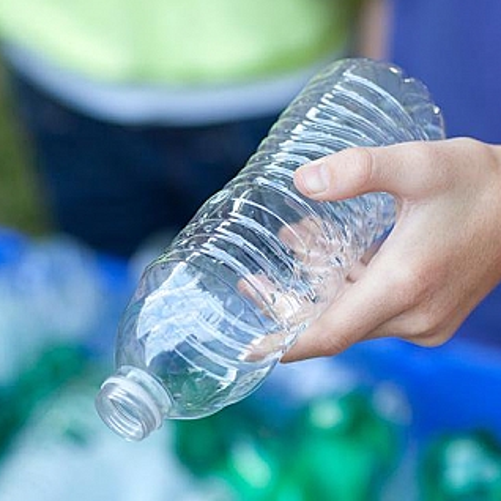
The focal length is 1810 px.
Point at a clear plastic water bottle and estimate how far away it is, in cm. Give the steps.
Pixel: (260, 256)
Edges: (122, 435), (402, 73)
Apparent span = √((402 - 122)² + (435 - 73)²) = 458 px
True span ≈ 17.9 cm
Distance from the camera = focal length · true span / apparent span = 1810 · 17.9 / 458 = 70.7 cm
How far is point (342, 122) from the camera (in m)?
0.715
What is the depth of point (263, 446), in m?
0.935
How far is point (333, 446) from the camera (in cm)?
91.9
